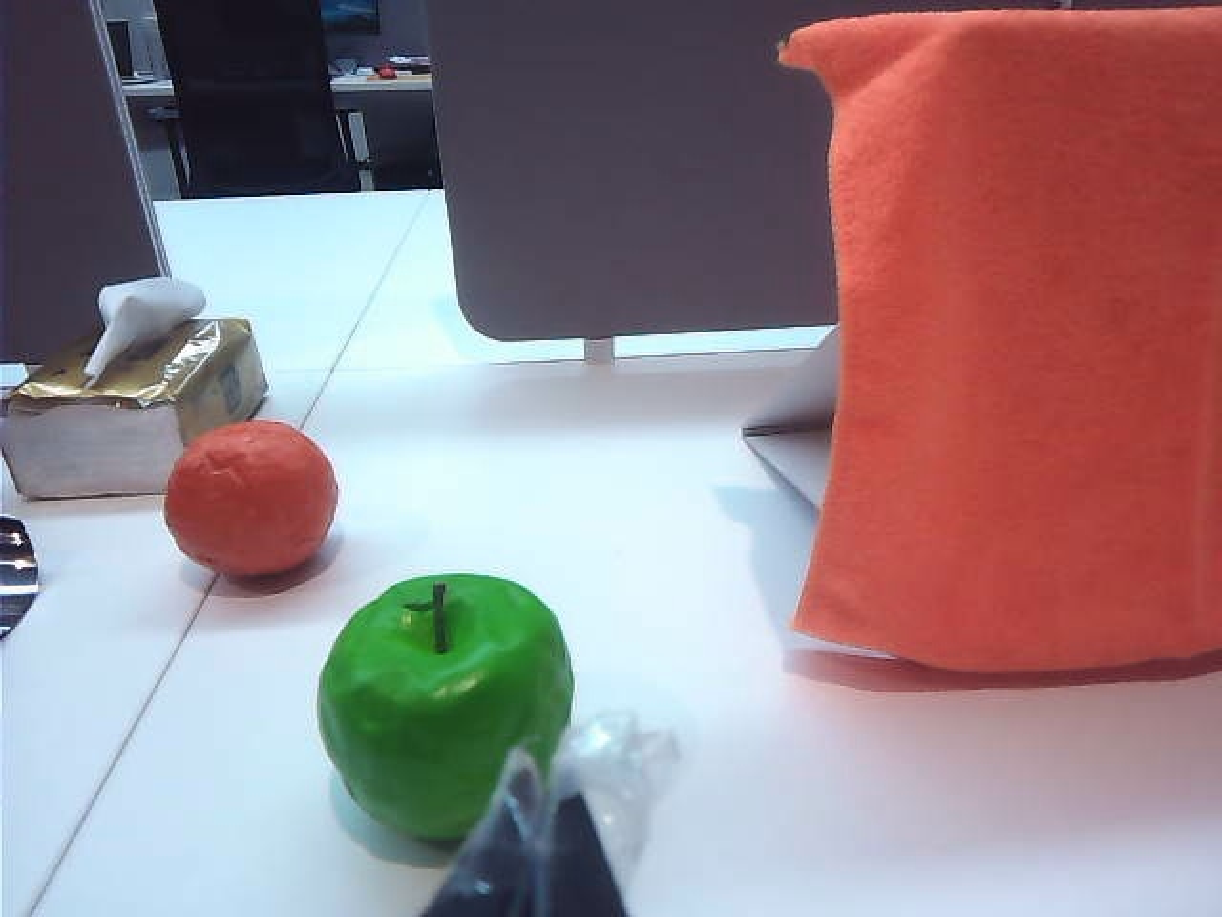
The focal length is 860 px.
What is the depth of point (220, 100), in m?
2.908
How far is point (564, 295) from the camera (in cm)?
62.8
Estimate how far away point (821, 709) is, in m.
0.329
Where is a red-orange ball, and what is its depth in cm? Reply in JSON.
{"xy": [252, 491], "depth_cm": 37.5}
